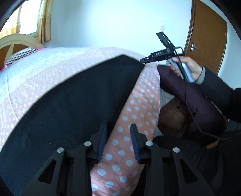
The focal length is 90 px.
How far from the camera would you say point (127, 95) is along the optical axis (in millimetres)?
219

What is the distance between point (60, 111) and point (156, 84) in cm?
30.9

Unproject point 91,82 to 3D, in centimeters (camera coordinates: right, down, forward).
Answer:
(-6.4, -5.1, 21.9)

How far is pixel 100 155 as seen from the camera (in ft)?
0.250

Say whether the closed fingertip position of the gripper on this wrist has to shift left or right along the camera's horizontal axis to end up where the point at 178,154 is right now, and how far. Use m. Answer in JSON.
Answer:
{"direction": "right", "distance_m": 0.052}

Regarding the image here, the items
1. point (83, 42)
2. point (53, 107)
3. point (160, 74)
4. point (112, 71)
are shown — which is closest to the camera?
point (53, 107)

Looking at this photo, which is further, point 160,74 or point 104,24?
point 104,24

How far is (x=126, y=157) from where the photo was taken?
0.121 metres

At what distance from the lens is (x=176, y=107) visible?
1.498 feet

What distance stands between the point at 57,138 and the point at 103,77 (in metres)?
0.192

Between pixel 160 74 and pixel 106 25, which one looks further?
pixel 106 25

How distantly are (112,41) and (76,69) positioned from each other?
133.7cm

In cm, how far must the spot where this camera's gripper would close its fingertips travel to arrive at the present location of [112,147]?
3.4

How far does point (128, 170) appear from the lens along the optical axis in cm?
10.8

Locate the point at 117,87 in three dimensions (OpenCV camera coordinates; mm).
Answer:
(0, -40, 230)

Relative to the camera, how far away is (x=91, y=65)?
0.338m

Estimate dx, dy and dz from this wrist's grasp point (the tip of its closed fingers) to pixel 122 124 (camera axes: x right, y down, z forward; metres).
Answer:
(0.010, 0.003, 0.037)

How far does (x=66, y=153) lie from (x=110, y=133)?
84mm

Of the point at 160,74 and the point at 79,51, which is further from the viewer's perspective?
the point at 79,51

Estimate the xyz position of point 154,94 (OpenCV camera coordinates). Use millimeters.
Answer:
(109, -27, 259)

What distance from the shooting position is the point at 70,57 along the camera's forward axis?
444mm

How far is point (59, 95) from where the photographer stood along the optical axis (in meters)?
0.169

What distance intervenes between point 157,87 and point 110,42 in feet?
4.600

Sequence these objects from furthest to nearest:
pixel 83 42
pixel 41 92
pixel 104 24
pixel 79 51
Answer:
pixel 83 42
pixel 104 24
pixel 79 51
pixel 41 92

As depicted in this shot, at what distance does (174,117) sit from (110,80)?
0.425m

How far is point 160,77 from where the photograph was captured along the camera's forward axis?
1.357 feet

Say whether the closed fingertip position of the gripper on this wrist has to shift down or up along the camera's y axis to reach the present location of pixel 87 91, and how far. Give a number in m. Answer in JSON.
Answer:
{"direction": "up", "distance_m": 0.063}
